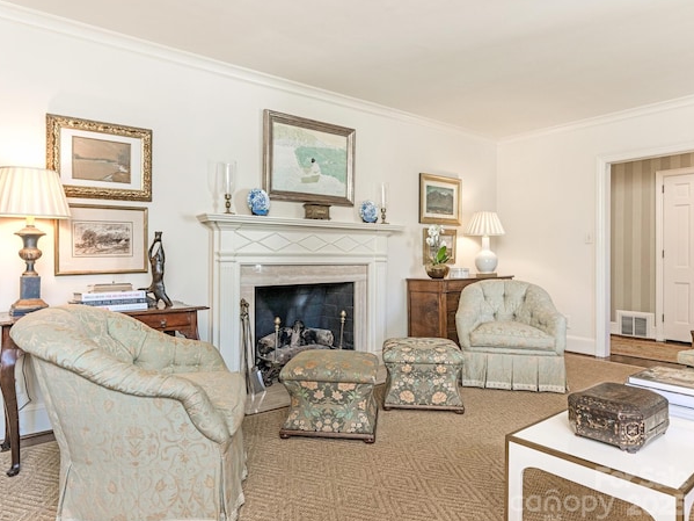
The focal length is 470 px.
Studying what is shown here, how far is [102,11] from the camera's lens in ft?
8.63

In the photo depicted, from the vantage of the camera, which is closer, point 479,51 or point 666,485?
point 666,485

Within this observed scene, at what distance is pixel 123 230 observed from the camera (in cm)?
302

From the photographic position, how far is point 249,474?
2205mm

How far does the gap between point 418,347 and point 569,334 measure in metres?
2.72

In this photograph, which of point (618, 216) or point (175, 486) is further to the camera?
point (618, 216)

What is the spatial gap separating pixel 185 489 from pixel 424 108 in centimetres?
376

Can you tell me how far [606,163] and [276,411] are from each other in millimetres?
4058

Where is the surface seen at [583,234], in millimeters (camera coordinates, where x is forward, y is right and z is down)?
(4928, 2489, -269)

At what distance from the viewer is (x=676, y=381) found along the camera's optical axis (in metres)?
2.00

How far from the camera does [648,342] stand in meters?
5.72

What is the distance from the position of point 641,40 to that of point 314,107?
7.78 feet

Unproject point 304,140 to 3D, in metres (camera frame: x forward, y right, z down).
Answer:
(3.85, -0.36, -0.99)

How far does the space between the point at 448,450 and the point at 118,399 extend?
65.6 inches

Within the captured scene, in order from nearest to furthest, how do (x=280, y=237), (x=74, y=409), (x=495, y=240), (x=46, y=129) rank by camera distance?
1. (x=74, y=409)
2. (x=46, y=129)
3. (x=280, y=237)
4. (x=495, y=240)

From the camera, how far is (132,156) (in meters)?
3.05

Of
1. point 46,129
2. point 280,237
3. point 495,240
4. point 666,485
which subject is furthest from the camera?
point 495,240

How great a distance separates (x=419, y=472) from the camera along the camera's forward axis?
88.2 inches

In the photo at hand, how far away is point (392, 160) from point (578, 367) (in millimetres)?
2605

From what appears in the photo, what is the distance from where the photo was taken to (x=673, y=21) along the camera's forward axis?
2767 millimetres

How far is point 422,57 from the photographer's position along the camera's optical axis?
3264mm

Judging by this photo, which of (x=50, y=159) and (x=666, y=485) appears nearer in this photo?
(x=666, y=485)

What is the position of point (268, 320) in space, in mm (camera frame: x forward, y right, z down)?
(4020, -679, 518)
